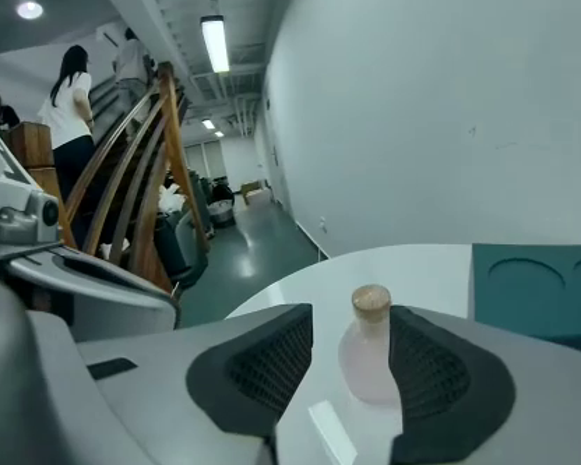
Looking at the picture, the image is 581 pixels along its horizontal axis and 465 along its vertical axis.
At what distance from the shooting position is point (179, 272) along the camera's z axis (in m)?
2.04

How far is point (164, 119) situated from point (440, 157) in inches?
100.37

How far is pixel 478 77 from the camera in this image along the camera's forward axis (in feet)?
0.79

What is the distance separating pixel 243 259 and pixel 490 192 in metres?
2.50

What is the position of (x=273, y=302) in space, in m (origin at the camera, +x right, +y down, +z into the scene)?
(-0.033, 0.122, 0.374)

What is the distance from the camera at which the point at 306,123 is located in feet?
4.68

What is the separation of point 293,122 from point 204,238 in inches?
71.14

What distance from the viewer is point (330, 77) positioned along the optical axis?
2.840ft

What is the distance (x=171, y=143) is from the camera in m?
2.24

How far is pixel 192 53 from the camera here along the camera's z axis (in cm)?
220.7

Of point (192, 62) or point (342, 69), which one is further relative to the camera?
point (192, 62)

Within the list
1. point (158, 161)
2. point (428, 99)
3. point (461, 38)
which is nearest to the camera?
point (461, 38)

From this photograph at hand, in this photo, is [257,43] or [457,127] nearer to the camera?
[457,127]

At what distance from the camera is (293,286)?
0.40 meters

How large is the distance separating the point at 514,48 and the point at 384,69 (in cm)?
41.2

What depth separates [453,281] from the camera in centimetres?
26.6

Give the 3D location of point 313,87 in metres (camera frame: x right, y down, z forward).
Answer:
(0.099, -0.871, 1.104)
